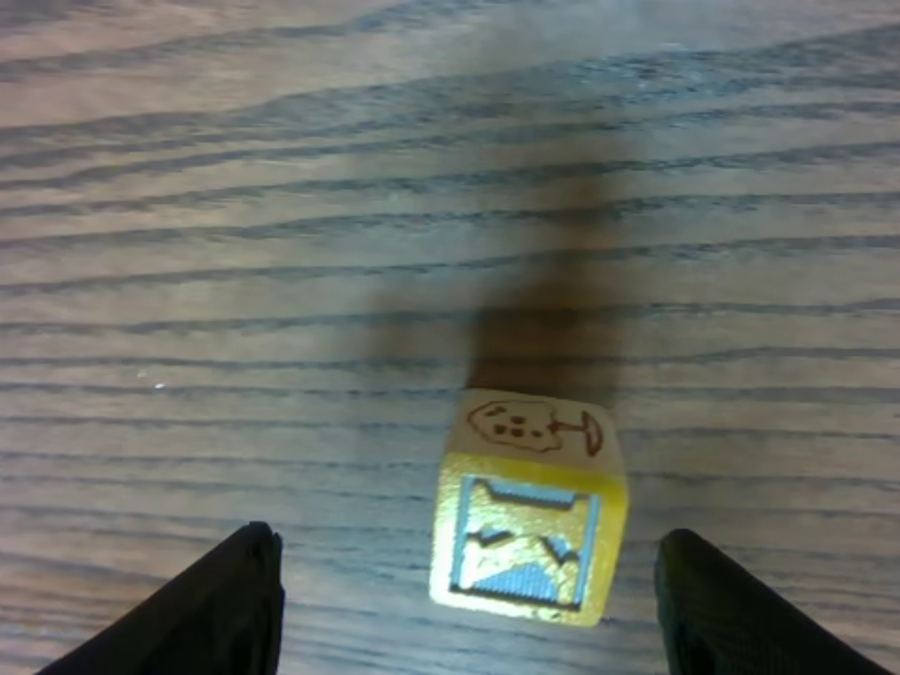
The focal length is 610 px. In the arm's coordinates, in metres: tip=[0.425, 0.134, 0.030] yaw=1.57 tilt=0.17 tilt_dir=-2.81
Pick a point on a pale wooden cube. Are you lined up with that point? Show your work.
Pale wooden cube: at (533, 480)
Going straight down, the gripper lands at: (485, 534)
Gap right in the image ≈ 0.008 m
Gap up in the image ≈ 0.010 m
Image right, in the arm's axes = (cos(yaw), sin(yaw)) = (cos(1.57), sin(1.57)) = (0.001, 1.000)
Image up, in the arm's axes = (-sin(yaw), cos(yaw)) = (-1.000, 0.001)
Move = gap right × image right + gap up × image up = 0.008 × (0.001, 1.000) + 0.010 × (-1.000, 0.001) = (-0.010, 0.008) m
Target = tip + move = (0.425, 0.134) + (-0.010, 0.008) = (0.415, 0.142) m
Length of the move = √((-0.010)² + 0.008²) = 0.013 m
Lined up (within 0.02 m)? 0.013 < 0.02, so yes
